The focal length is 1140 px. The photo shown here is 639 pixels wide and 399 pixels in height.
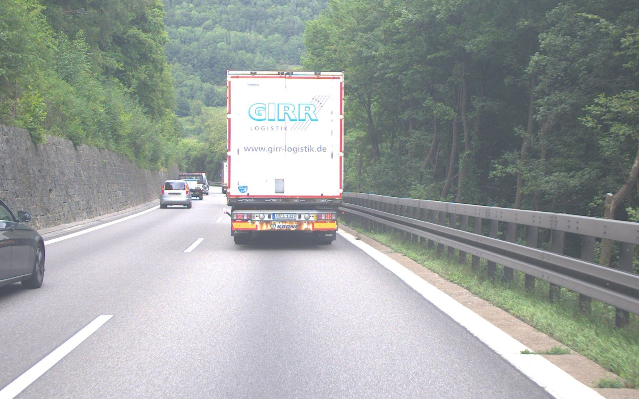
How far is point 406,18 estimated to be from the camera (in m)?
53.1

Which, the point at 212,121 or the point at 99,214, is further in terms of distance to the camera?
the point at 99,214

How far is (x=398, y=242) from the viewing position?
28.4 metres

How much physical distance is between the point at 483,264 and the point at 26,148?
18444 mm

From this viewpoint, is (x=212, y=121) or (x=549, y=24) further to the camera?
(x=549, y=24)

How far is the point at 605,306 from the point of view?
10.3 metres

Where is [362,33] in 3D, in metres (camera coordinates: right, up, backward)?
(2.48, 8.80, -62.25)

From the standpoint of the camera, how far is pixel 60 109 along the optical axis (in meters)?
40.4

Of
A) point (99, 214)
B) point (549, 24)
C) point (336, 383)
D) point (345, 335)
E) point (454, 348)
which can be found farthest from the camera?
point (99, 214)

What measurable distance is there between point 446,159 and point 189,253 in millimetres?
26959

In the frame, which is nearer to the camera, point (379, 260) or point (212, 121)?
point (379, 260)

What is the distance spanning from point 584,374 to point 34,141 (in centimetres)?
2779

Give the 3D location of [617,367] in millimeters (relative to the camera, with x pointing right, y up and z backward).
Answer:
(2384, -1357, -9045)

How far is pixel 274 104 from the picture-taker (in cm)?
2418

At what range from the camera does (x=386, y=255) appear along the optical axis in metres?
24.6

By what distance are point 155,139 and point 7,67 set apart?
46.3 m

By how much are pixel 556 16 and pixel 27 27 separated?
14528 mm

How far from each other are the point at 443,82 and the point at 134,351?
40781 millimetres

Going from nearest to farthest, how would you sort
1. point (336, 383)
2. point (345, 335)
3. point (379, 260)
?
point (336, 383), point (345, 335), point (379, 260)

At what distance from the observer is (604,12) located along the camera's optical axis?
25452mm

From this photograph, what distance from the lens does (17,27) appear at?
31542 millimetres

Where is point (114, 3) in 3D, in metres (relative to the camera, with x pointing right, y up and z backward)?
(-12.72, 11.97, -71.68)

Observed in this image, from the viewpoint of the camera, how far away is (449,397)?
8.35 m
